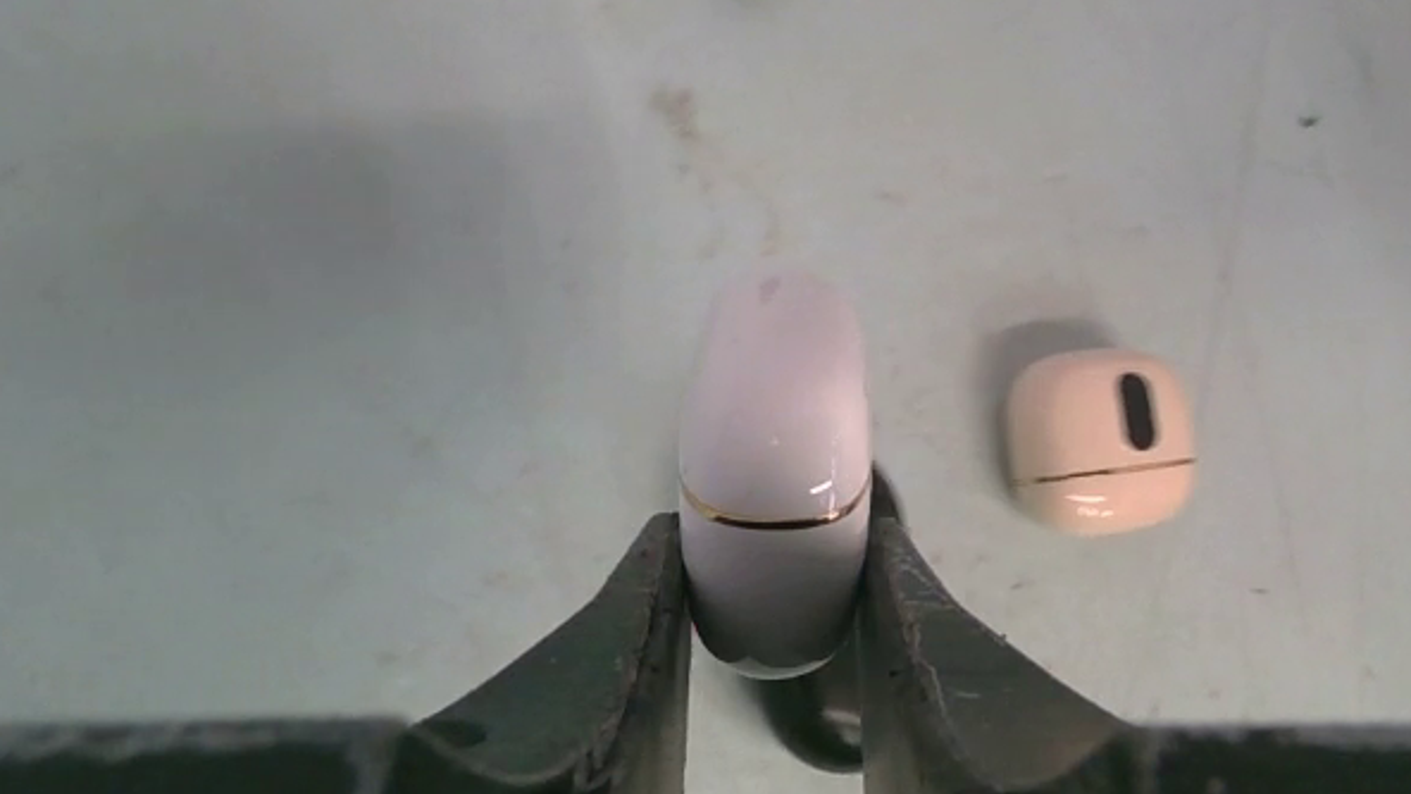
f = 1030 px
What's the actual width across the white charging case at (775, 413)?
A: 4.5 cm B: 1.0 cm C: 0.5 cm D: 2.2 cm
D
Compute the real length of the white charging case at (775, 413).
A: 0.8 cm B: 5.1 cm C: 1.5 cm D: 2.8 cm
B
